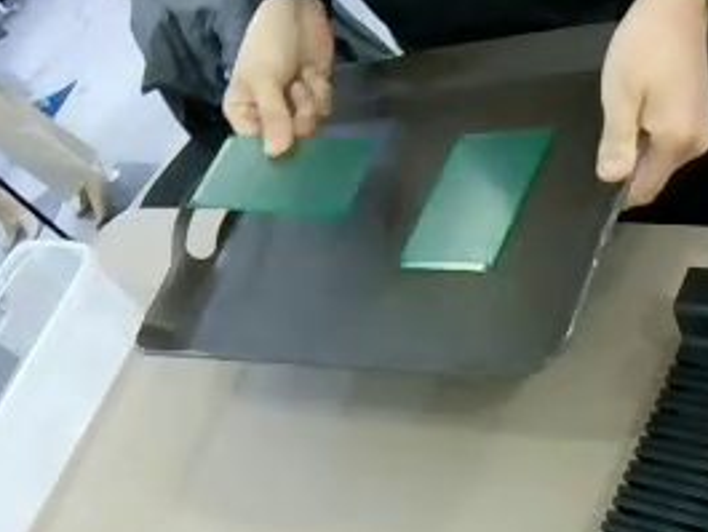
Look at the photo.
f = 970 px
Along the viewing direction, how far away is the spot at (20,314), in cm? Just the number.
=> 101.1
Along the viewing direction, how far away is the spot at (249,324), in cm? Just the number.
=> 73.7
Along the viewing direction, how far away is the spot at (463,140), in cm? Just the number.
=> 70.6
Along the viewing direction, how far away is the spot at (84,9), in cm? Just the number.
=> 582.6
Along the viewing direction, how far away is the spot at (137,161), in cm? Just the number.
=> 361.5
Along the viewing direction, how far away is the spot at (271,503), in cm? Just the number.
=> 70.3
